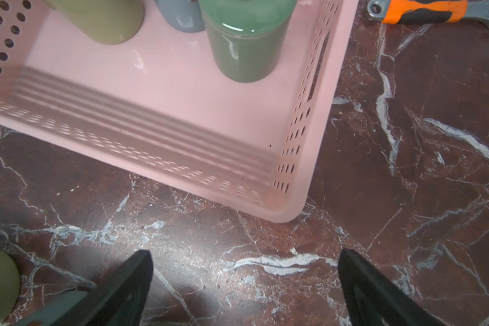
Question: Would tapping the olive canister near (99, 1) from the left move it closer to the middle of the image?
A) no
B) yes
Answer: B) yes

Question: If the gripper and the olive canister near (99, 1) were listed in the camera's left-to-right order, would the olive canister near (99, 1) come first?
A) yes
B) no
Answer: A) yes

